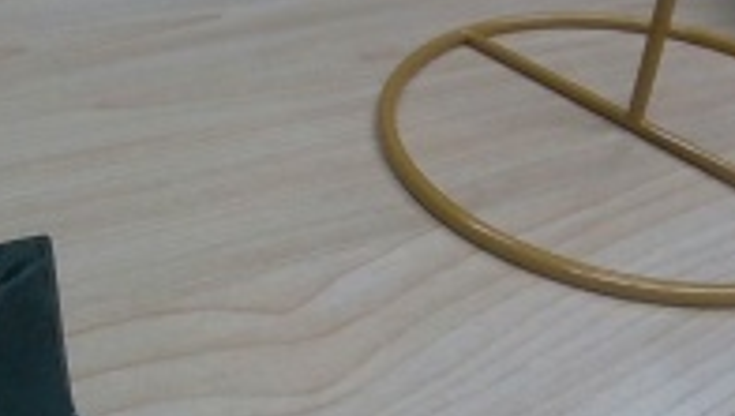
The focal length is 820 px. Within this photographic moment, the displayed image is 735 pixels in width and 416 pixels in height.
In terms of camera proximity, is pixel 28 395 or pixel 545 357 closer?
pixel 28 395

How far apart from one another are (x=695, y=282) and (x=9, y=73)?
0.740ft

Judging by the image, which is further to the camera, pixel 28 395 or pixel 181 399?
pixel 181 399

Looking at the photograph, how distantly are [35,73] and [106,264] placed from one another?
0.354 ft

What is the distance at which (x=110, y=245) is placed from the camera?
207 millimetres

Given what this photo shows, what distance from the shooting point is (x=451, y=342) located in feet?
0.598

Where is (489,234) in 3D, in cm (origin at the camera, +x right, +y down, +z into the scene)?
(3.1, 0.7, 20.8)

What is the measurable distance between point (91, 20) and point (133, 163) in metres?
0.101

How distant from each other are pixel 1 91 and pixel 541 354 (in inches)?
7.59

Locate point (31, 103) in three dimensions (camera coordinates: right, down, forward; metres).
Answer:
(-0.106, -0.033, 0.262)

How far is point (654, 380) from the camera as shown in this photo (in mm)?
174

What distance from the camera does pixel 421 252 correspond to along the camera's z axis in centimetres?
20.8

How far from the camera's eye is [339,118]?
25.9 cm

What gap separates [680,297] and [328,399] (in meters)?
0.088

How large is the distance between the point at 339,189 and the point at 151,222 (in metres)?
0.051

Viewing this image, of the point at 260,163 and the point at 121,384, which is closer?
the point at 121,384

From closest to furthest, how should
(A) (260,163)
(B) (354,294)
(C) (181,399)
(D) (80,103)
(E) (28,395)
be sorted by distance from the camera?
(E) (28,395) → (C) (181,399) → (B) (354,294) → (A) (260,163) → (D) (80,103)

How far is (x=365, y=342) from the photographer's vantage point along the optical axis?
0.596ft

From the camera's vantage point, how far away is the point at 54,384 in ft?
0.283

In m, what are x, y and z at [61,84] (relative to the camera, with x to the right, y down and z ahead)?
(-0.101, -0.041, 0.272)

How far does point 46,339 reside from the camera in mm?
85

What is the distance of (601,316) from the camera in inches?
7.48

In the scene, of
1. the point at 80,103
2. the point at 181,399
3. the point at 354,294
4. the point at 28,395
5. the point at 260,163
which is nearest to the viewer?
the point at 28,395
